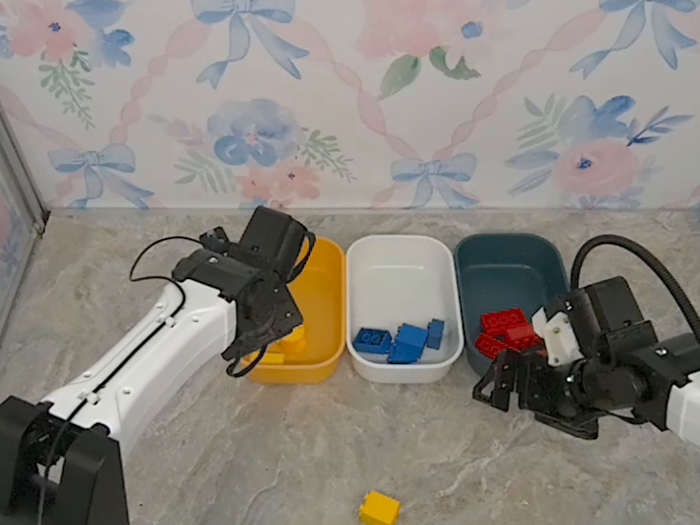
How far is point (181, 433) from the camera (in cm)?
97.0
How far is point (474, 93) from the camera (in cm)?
108.7
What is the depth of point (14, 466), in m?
0.476
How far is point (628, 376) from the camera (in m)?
0.618
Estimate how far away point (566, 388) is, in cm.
73.7
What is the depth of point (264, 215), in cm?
71.4
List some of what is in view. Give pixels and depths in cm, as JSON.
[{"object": "blue lego brick", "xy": [408, 347], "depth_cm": 102.9}, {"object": "dark teal plastic bin", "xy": [497, 272], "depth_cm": 114.6}, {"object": "white plastic bin", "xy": [394, 279], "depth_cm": 113.1}]
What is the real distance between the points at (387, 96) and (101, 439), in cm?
77.3
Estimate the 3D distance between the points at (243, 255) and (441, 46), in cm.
51.1
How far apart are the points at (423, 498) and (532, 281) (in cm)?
40.0
